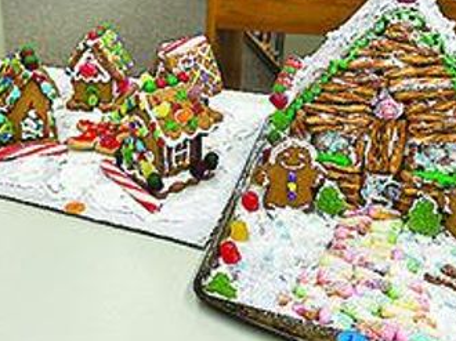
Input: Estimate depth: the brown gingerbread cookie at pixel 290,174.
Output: 951 mm
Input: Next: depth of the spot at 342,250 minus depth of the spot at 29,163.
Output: -170 mm
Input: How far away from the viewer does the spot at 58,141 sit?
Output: 1113 mm
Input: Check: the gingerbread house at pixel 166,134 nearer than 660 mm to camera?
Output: nope
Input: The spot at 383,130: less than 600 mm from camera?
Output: nope
